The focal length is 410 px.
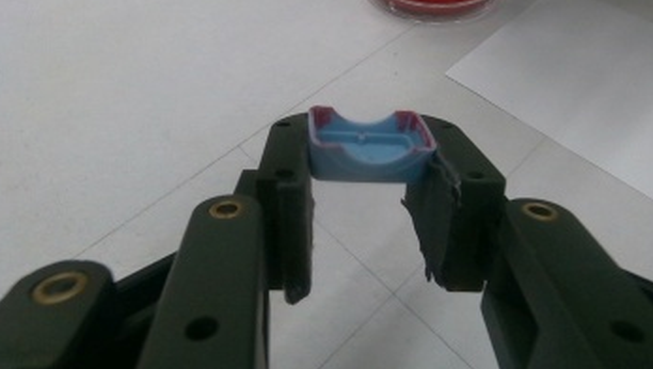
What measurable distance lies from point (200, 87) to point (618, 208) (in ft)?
0.625

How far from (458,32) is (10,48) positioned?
245 millimetres

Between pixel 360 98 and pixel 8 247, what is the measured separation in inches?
6.20

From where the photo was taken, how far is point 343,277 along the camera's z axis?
0.146 meters

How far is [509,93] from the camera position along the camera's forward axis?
191mm

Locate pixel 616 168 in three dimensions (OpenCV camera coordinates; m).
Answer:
(0.119, -0.007, 0.165)

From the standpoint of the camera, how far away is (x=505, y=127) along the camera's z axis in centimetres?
18.0

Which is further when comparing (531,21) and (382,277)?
(531,21)

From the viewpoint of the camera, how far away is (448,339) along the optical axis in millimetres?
132

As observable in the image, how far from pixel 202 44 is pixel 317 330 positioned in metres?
0.164

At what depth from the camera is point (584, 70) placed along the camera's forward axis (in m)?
0.197

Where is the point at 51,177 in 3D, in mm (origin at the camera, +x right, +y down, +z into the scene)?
(-118, -3, 176)

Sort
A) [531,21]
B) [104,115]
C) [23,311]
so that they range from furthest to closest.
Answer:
[531,21] > [104,115] > [23,311]

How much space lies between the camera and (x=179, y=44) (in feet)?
0.731

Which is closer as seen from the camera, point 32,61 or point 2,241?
point 2,241

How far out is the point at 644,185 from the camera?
0.524ft

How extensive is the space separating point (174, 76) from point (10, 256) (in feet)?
0.351

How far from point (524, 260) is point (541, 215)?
0.014m

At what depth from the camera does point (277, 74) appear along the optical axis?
0.675 ft

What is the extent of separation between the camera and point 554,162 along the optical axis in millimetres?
168

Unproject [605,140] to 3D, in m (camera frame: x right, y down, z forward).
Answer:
(0.120, -0.019, 0.173)

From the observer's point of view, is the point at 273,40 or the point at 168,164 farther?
the point at 273,40

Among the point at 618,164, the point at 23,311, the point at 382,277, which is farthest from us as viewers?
the point at 618,164
